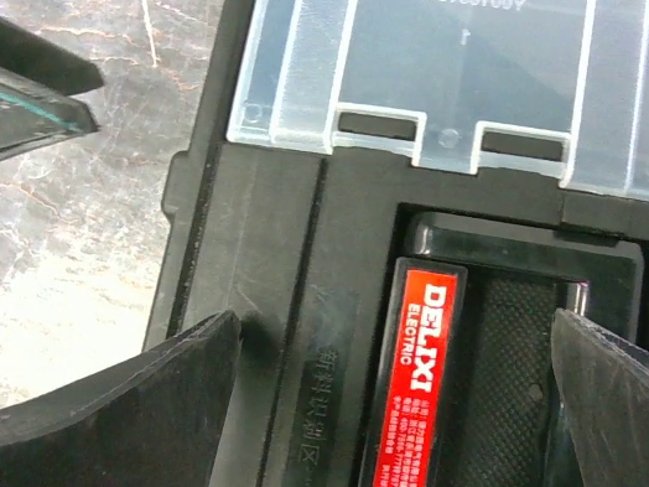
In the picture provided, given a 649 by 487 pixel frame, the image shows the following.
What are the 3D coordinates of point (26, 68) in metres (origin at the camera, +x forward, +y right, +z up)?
(0.328, -0.165, 0.098)

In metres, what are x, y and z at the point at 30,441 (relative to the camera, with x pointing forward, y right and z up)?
(0.071, -0.036, -0.025)

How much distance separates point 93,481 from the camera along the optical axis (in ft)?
0.275

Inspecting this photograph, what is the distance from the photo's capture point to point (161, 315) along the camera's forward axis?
0.557 ft

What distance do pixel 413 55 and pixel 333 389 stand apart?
0.106 meters

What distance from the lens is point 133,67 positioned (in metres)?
0.431

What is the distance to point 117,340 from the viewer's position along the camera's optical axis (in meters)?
0.393

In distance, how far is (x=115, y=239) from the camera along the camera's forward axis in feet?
1.336

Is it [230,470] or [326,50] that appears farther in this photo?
[326,50]

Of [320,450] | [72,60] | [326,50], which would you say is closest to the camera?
[320,450]

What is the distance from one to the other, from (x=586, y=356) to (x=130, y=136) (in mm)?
381

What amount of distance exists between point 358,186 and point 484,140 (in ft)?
0.135

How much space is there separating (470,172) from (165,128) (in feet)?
1.013

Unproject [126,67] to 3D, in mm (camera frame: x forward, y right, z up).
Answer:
(432, -147, 133)

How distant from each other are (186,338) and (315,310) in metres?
0.044

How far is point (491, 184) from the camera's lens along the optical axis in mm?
157

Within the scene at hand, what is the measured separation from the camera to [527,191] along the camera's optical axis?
0.155 metres

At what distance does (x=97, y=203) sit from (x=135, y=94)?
8.7 cm

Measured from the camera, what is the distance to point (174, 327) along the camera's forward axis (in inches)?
6.66

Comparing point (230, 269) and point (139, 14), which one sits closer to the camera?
point (230, 269)

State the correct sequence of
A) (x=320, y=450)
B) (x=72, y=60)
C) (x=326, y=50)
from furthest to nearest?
(x=72, y=60)
(x=326, y=50)
(x=320, y=450)

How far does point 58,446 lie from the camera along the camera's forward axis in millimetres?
76
